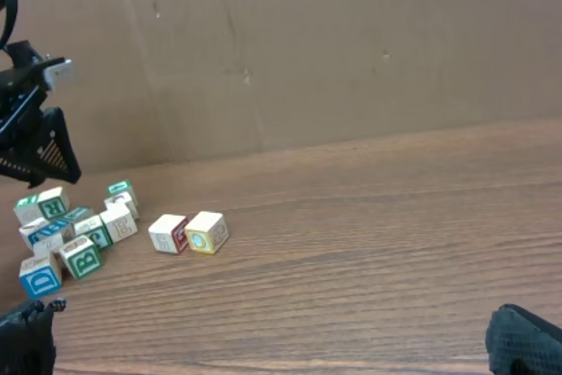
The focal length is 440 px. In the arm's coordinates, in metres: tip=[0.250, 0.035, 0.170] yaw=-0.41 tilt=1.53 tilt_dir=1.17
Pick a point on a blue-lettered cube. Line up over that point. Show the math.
Blue-lettered cube: at (39, 268)
Going straight down, the gripper lands: below the picture
Gap right in the picture ≈ -0.279 m
Gap up in the picture ≈ 0.267 m
Picture right, in the arm's axes = (cos(yaw), sin(yaw)) = (cos(-0.41), sin(-0.41)) = (0.917, -0.399)
Picture up, in the arm's axes = (-sin(yaw), cos(yaw)) = (0.399, 0.917)
Move = gap right × picture right + gap up × picture up = -0.279 × (0.917, -0.399) + 0.267 × (0.399, 0.917) = (-0.149, 0.356) m
Target = tip + move = (0.250, 0.035) + (-0.149, 0.356) = (0.101, 0.391) m
Length of the move = √((-0.149)² + 0.356²) = 0.386 m
Lined up to begin with (within 0.02 m)? 0.386 ≥ 0.02, so no
